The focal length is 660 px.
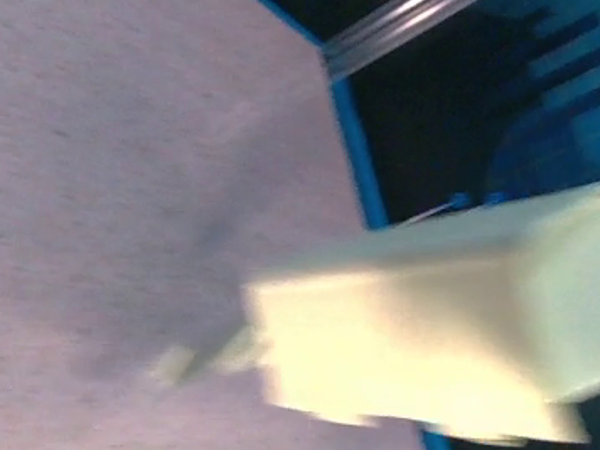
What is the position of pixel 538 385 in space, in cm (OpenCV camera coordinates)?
(4.7, 3.1, 12.6)

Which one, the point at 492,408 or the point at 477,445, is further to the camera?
the point at 477,445

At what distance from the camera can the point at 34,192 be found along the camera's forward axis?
0.375 meters

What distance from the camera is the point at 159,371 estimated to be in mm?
397

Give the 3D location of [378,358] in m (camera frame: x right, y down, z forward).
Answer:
(0.018, 0.031, 0.151)

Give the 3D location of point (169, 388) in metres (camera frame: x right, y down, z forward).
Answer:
(-0.080, 0.100, 0.398)

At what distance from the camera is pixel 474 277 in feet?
0.432

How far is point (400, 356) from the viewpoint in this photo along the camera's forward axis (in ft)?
0.481

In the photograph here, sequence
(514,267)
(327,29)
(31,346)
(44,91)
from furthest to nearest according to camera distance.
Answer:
(327,29) → (44,91) → (31,346) → (514,267)

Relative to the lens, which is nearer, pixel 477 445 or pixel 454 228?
pixel 454 228

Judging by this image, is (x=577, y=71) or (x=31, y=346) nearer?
(x=31, y=346)

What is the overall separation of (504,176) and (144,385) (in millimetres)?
505

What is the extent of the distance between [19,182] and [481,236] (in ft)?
1.004

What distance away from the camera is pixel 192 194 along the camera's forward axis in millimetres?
497

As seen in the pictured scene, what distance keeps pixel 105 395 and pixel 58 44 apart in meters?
0.235

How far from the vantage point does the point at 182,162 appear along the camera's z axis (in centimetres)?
50.3

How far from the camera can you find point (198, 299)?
454 millimetres

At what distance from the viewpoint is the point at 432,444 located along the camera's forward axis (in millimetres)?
663

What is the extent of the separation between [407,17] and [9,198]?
2.002 ft

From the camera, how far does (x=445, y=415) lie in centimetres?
14.3

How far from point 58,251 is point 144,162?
11.4cm

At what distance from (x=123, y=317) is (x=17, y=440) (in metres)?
0.102

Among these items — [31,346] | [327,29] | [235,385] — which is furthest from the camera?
[327,29]
